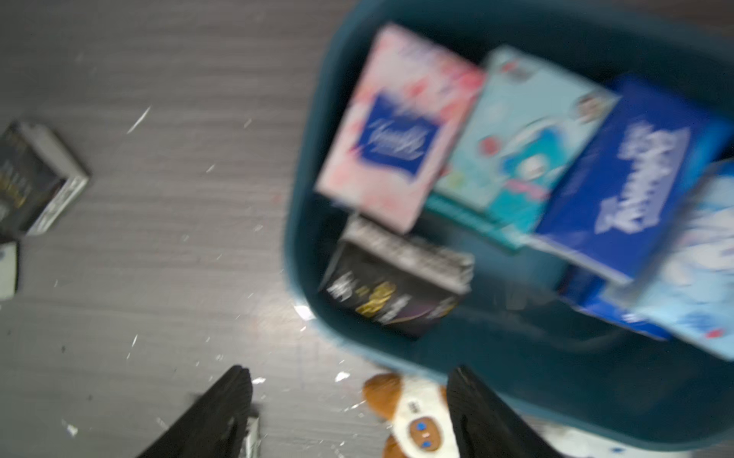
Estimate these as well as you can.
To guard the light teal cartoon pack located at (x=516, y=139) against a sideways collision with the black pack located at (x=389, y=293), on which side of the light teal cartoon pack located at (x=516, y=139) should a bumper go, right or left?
left
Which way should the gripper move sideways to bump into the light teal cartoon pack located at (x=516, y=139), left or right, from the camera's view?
right
